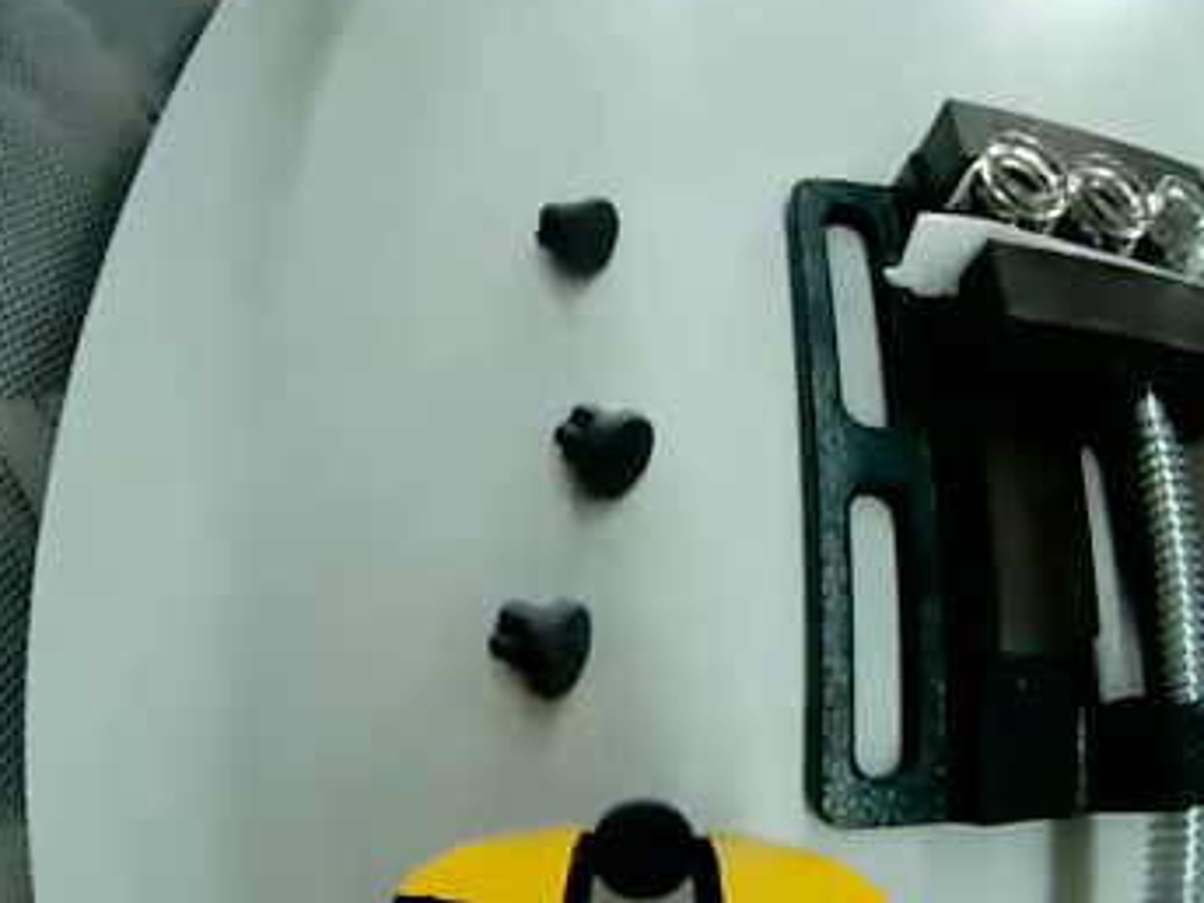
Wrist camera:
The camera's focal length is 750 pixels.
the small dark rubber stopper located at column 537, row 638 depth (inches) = 5.2
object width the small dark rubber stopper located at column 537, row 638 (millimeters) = 18
